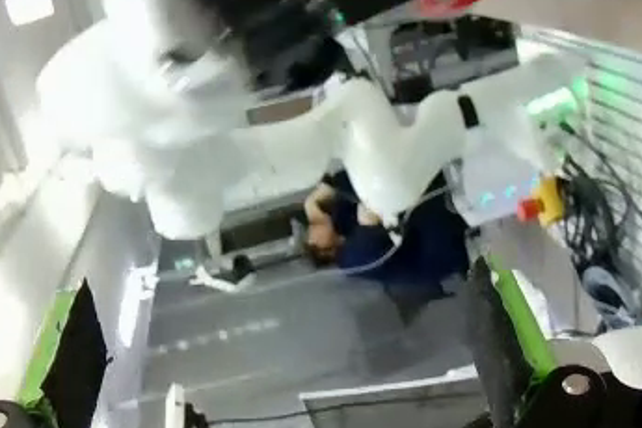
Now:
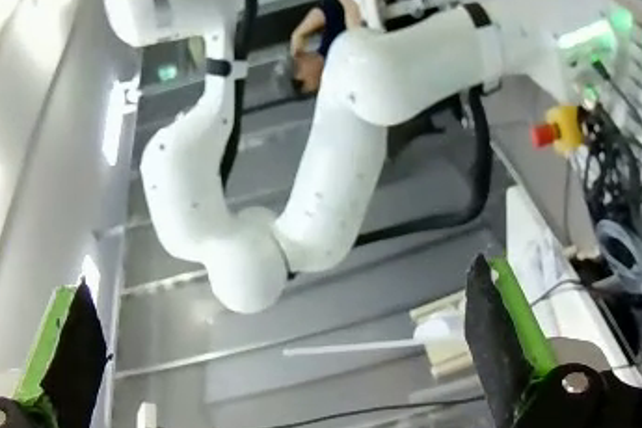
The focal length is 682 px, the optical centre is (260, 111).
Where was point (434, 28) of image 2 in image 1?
[423, 102]
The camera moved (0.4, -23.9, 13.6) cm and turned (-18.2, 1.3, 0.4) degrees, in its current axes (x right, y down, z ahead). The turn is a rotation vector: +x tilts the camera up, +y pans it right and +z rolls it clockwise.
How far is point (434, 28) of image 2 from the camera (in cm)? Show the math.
In image 1: (423, 102)
Lens distortion: small
Without the rotation = (423, 102) rotated by (18.2, -1.3, -0.4) degrees = (415, -124)
Disparity in y = -124 - 28 = -152 px
Pixels from centre = -124 - 111 = -235 px
Depth = (focal length · move down - pixels from centre · move ahead) / disparity = (682 · (-23.9) - (-235) · 13.6) / (-152) = (-16299.8 - (-3196)) / (-152) = -13103.8 / (-152) = 86.2 cm
